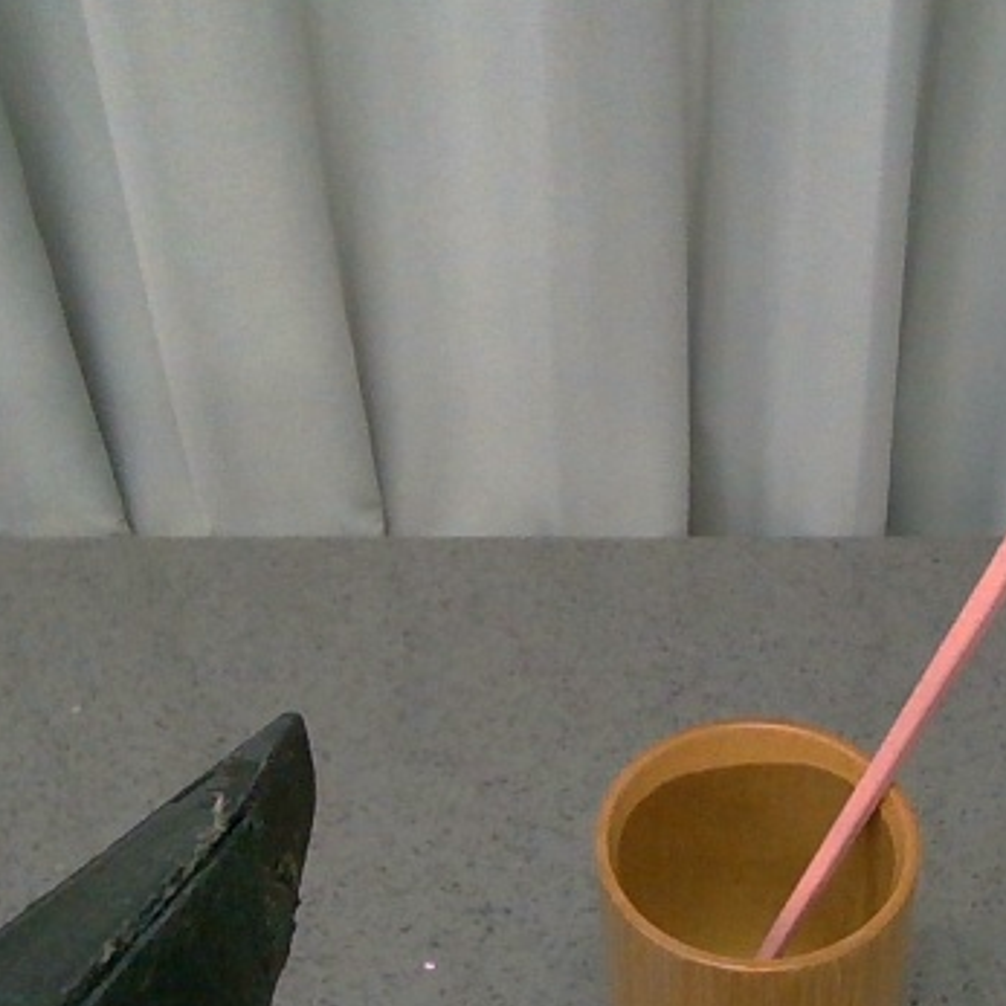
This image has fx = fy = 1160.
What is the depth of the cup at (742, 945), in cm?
28.0
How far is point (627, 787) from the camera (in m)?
0.302
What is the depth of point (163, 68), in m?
0.493
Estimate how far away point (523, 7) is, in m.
0.499
